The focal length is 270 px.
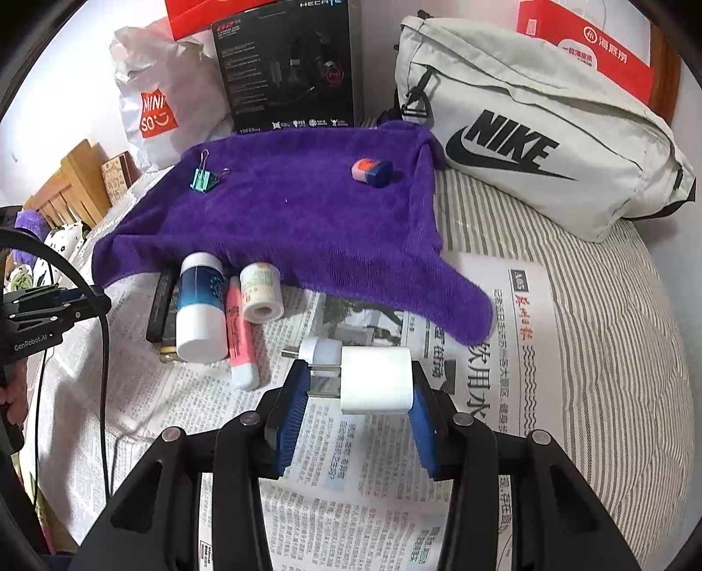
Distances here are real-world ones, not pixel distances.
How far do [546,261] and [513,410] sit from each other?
0.14 meters

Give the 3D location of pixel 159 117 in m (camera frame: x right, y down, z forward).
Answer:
(-0.303, -0.278, 0.258)

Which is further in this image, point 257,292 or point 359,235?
point 359,235

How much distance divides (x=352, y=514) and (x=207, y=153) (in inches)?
16.75

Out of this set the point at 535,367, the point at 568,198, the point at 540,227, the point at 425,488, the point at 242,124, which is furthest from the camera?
the point at 242,124

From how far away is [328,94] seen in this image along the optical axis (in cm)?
30.6

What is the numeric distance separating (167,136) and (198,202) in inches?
7.55

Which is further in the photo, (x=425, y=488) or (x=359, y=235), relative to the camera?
(x=359, y=235)

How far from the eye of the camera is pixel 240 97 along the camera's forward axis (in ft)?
1.03

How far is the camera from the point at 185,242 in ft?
0.60

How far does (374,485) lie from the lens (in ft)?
0.38

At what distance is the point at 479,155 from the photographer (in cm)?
23.4

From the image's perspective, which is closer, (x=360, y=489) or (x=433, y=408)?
(x=433, y=408)

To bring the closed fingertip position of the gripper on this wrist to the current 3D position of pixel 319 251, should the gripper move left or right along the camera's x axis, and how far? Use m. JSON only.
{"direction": "left", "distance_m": 0.024}

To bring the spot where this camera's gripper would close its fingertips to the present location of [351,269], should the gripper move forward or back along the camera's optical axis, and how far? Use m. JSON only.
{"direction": "forward", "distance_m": 0.039}

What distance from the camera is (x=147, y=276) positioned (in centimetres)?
21.5

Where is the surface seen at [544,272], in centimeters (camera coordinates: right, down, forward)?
(15.0, -2.0, 17.8)

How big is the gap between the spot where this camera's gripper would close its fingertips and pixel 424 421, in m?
0.06

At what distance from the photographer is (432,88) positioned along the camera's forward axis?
213 mm

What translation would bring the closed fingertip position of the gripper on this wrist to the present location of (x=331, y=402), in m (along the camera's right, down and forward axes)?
(-0.016, 0.024, 0.019)

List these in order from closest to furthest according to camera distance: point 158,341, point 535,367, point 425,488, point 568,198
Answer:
1. point 425,488
2. point 535,367
3. point 158,341
4. point 568,198

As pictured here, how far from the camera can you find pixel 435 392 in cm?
9.0

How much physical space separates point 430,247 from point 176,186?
1.085 feet

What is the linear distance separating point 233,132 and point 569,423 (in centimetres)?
57.9

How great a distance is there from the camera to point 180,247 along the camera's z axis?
0.18 m

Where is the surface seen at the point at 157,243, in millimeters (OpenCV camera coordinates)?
(-180, -49, 191)

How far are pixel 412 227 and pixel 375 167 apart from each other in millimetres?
98
